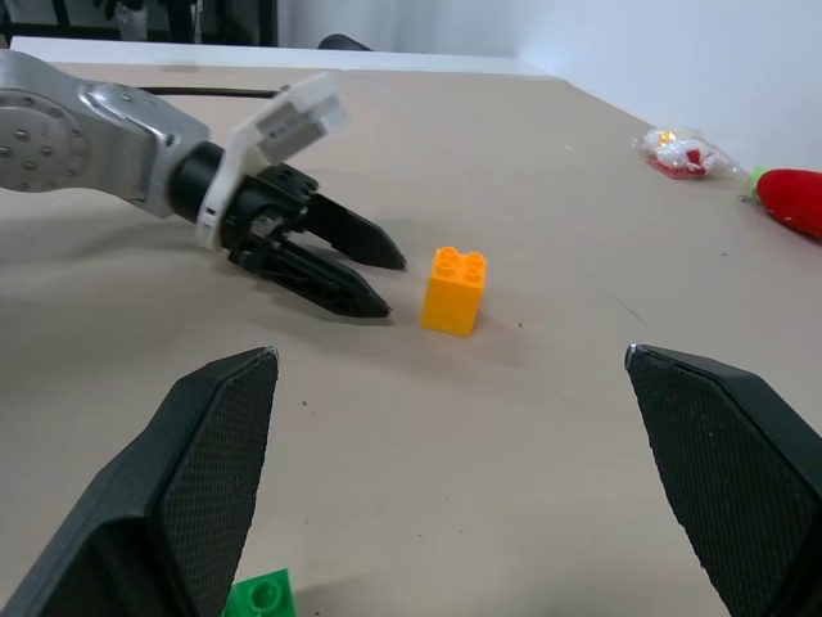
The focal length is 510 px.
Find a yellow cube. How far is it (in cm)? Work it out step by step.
Position in the image: (455, 289)
Endpoints: (445, 333), (463, 253)
Size in pixels = √((463 - 445)² + (333 - 253)²) = 82 px
Actual size ≈ 4.9 cm
Distance = focal length · actual size / size in pixels = 510 · 4.9 / 82 = 30.5 cm
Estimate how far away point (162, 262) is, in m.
0.308
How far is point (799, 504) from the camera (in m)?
0.060
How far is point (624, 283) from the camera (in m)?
0.357
